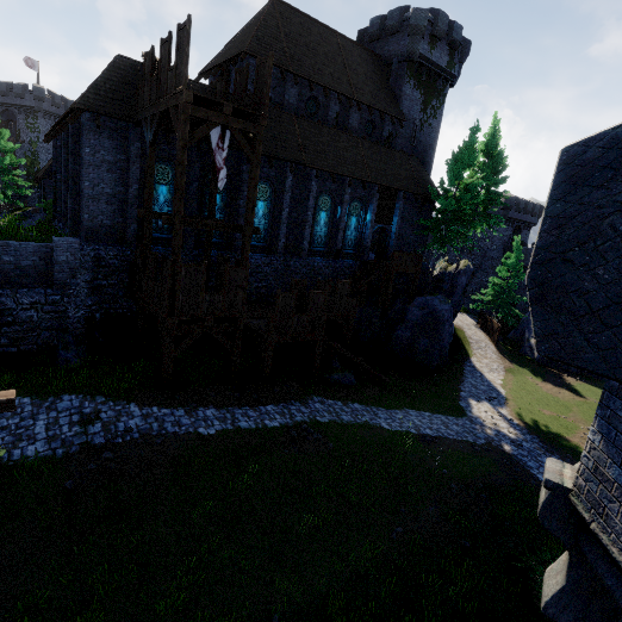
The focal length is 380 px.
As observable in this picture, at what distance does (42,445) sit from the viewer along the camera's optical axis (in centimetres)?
1168

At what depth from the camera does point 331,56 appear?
28.4 metres

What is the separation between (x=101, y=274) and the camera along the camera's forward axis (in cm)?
1836

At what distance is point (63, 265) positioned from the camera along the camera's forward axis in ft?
56.1

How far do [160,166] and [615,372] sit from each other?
20874mm

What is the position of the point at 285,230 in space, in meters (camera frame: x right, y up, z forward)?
(-1.63, 5.21, 24.47)

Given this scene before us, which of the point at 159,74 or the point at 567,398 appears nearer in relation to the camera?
the point at 159,74

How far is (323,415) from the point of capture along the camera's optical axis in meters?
17.8

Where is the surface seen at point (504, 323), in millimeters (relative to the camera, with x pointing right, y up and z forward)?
(24202, -1523, 47602)

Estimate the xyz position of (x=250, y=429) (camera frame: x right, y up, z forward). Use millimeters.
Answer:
(-2284, -4517, 14709)

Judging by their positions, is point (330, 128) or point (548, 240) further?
point (330, 128)

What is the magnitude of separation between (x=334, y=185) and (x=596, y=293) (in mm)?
24909

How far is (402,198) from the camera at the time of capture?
3029 centimetres

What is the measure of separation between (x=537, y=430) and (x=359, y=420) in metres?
12.7

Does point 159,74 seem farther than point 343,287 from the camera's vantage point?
No

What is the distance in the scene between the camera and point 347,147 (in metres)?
27.2

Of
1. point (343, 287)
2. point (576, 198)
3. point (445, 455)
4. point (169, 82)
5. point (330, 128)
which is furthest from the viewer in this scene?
point (330, 128)

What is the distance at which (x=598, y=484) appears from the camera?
10.7ft

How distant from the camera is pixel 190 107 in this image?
42.5 feet

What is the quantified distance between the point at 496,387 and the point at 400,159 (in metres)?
19.8

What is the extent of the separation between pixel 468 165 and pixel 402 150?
5.79 meters

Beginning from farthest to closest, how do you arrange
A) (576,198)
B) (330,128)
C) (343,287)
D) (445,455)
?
(330,128) > (343,287) > (445,455) > (576,198)

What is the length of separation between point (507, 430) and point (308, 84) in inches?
1033
